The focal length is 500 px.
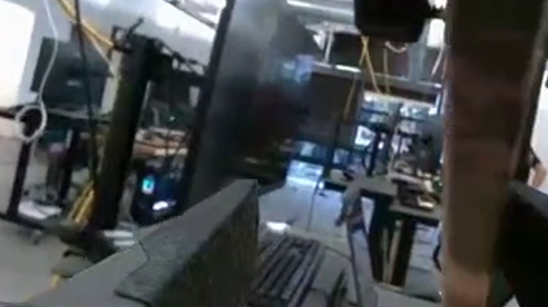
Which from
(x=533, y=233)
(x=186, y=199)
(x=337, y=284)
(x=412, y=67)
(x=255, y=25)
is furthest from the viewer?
(x=412, y=67)

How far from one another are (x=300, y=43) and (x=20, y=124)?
313.1 cm

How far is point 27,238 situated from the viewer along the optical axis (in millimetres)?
3792

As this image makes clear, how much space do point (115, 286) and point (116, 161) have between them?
911mm

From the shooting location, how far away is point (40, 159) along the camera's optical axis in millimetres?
4054

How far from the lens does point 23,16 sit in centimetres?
446.2

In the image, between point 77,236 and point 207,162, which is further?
point 77,236

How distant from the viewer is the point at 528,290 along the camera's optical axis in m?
0.09

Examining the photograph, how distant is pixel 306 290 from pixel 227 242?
2.748ft

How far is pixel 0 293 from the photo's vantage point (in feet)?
9.71

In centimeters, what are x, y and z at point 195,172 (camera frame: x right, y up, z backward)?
(-11.3, -2.6, -76.2)

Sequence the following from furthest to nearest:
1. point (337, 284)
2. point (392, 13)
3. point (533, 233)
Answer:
point (337, 284)
point (392, 13)
point (533, 233)

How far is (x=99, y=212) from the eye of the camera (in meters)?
0.94

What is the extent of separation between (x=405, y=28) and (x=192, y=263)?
250 mm

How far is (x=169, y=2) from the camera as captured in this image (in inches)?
193.43

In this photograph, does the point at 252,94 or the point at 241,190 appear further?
the point at 252,94

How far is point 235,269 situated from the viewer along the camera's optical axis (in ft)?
0.28

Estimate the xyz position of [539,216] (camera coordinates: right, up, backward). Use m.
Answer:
(0.046, -0.011, -0.082)

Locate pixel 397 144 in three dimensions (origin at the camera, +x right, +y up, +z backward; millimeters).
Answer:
(1028, 76, -4068)

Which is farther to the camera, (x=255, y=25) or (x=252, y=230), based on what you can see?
(x=255, y=25)

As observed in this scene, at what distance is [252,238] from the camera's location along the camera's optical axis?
95 mm

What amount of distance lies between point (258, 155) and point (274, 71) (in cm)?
17.1

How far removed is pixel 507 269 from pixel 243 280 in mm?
50
